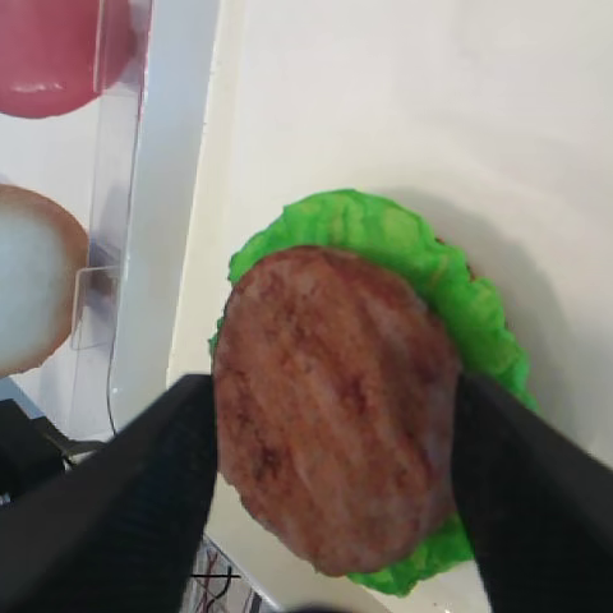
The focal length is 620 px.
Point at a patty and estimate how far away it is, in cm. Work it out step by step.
Pixel: (336, 364)
Opposite edges: (325, 573), (343, 251)
Span in pixels = sqrt((343 - 325)**2 + (573 - 251)**2) = 323 px
True span ~ 8.6 cm
Depth = focal length * true span / span in pixels = 620 * 8.6 / 323 = 16.5 cm
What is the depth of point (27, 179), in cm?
37.1
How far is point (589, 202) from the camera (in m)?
0.161
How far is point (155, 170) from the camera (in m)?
0.254
